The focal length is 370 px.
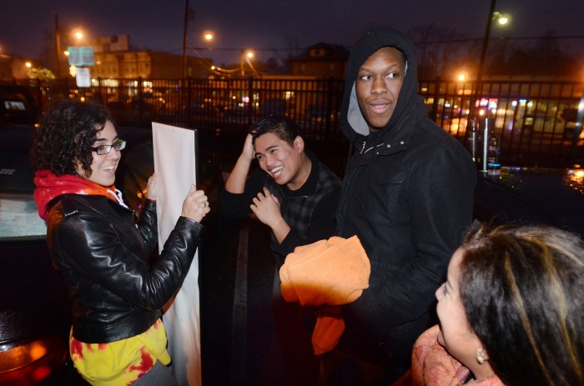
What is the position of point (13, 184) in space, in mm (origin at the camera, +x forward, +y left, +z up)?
(2762, 2071, 62)

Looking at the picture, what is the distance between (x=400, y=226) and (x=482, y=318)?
70cm

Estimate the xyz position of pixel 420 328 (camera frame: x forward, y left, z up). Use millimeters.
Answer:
(1845, -637, -676)

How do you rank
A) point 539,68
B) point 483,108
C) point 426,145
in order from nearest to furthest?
point 426,145 → point 483,108 → point 539,68

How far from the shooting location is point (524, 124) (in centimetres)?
681

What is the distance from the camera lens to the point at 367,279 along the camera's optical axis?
1.67 meters

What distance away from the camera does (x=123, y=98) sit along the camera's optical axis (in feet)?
41.9

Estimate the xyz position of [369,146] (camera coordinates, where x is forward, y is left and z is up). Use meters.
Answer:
(2.01, -0.42, 0.25)

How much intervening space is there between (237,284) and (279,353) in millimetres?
1309

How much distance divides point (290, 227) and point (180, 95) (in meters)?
9.73

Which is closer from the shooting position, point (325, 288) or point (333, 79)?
point (325, 288)

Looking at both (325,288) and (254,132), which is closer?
(325,288)

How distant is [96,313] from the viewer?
1.71 metres

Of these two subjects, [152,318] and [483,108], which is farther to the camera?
[483,108]

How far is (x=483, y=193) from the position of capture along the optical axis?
7.47 ft

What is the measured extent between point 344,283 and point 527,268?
0.81 metres

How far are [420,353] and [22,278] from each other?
2.14 metres

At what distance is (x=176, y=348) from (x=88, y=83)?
530 inches

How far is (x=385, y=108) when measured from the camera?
1.84 metres

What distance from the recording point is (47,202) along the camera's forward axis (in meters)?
1.68

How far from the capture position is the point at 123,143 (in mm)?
1972

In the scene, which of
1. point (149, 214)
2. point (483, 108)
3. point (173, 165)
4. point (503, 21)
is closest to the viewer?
point (173, 165)

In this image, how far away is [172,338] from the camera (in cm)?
222
